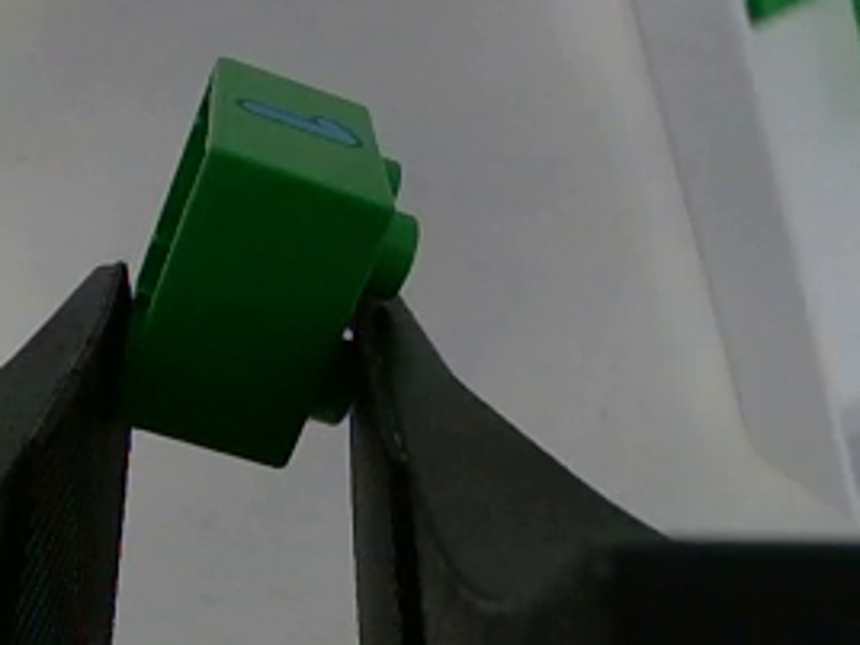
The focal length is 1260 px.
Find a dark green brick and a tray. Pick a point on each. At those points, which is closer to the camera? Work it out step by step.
Dark green brick: pixel (274, 223), depth ≈ 11.4 cm
Tray: pixel (675, 49), depth ≈ 30.5 cm
Depths: 11.4 < 30.5
Answer: dark green brick
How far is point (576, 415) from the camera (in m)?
0.33
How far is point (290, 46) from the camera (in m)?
0.29
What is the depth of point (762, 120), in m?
0.29
